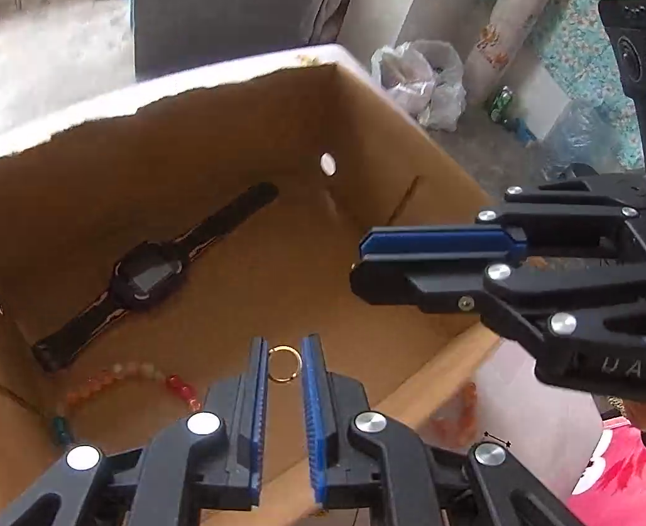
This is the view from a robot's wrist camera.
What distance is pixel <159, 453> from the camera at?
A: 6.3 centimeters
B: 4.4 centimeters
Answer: A
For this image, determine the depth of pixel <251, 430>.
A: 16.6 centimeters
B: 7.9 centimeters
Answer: B
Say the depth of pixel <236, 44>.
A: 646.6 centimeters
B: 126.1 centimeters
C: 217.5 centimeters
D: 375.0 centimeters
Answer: B
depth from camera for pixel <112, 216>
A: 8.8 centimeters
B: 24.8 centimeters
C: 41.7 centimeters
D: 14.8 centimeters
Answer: B
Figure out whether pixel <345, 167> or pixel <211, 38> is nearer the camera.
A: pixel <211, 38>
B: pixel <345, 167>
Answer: B
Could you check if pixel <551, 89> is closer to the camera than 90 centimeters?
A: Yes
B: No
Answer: B
